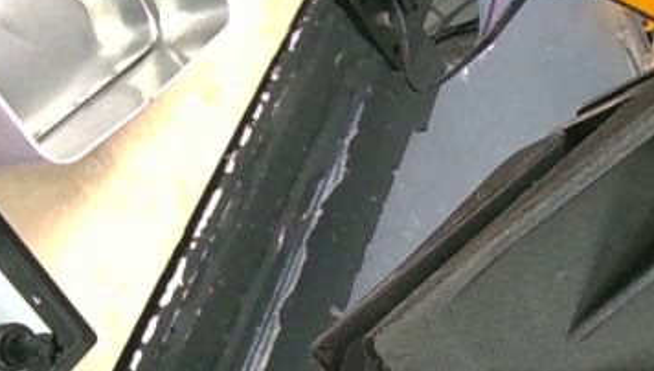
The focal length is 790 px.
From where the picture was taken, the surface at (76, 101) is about 13.4 in away.
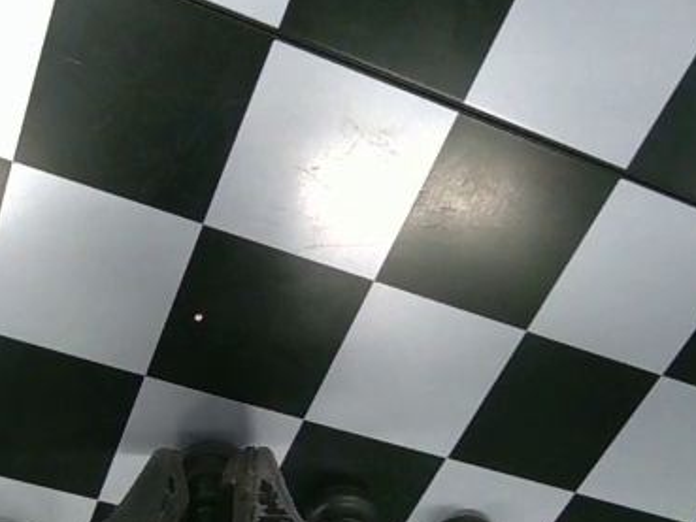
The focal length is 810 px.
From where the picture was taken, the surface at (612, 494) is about 6.9 in away.
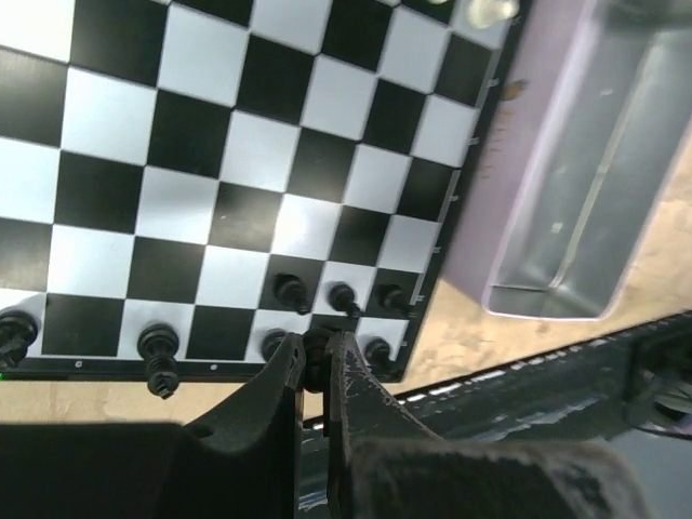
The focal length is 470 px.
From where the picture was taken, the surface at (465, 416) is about 14.2 in away.
